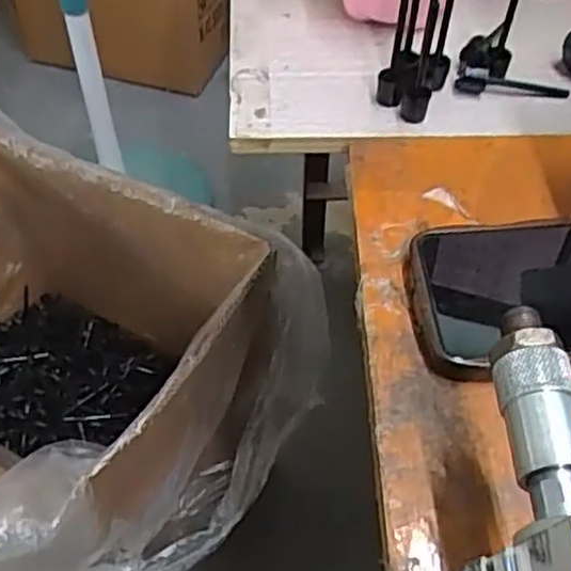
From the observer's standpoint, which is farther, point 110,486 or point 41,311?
point 41,311

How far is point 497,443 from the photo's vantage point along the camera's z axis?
0.960 feet

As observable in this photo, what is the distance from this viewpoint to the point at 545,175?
15.57 inches

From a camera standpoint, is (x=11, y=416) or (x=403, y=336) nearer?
(x=403, y=336)

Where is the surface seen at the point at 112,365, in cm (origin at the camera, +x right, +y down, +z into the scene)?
(-24.1, 11.4, 102.1)

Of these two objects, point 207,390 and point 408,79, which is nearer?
point 408,79

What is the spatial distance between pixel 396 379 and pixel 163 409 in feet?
1.13

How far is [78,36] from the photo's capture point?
115.1 cm

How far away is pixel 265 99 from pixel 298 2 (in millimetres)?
99

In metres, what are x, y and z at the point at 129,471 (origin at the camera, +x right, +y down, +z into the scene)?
(-0.139, 0.166, 0.640)

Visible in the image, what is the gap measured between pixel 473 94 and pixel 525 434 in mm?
269

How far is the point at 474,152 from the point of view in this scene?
412 mm

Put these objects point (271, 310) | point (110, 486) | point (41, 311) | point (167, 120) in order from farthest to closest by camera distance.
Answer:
point (167, 120) → point (41, 311) → point (271, 310) → point (110, 486)

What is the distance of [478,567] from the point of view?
0.20m

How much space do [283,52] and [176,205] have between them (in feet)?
1.05

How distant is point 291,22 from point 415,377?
10.57 inches

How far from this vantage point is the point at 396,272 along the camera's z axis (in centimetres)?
35.5

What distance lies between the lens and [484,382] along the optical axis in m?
0.31

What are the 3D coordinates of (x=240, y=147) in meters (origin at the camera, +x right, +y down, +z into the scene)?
(-0.025, -0.074, 0.427)

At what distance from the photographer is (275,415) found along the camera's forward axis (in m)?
0.74

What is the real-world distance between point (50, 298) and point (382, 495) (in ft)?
2.99

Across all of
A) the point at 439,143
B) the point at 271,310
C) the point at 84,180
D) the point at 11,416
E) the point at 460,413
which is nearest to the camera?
the point at 460,413

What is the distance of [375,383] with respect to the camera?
12.38 inches
